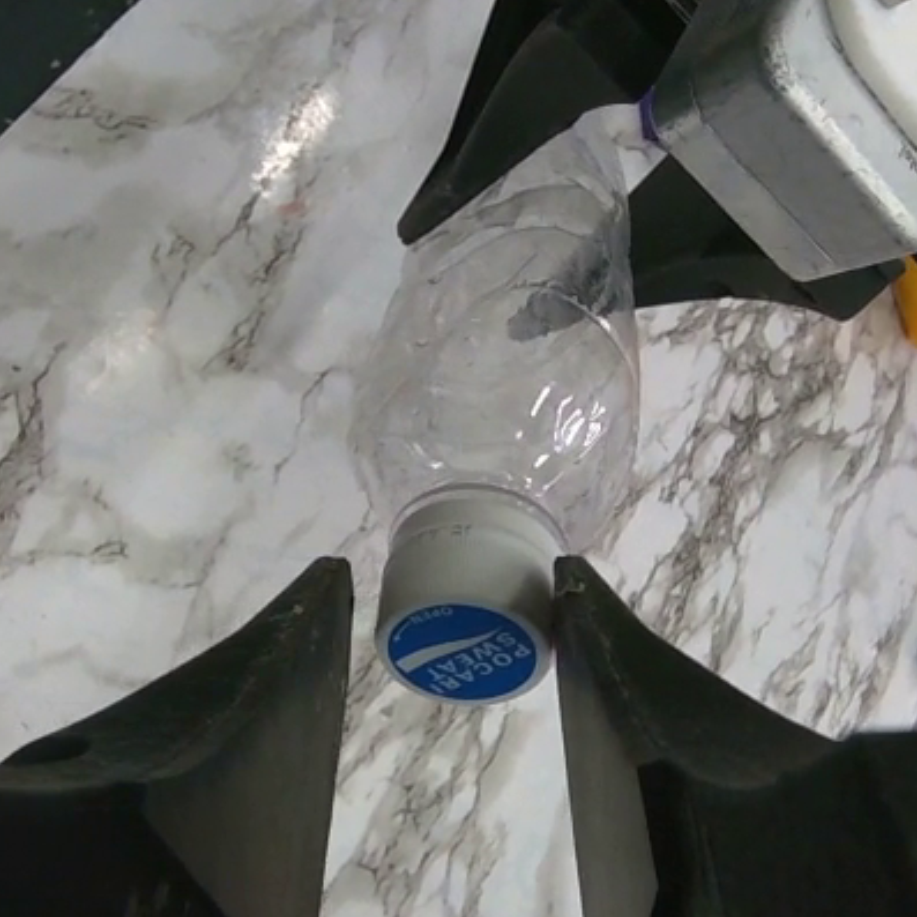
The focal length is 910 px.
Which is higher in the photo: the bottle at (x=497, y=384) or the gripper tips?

the bottle at (x=497, y=384)

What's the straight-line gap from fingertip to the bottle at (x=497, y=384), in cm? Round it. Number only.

4

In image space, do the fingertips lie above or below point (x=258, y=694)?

above

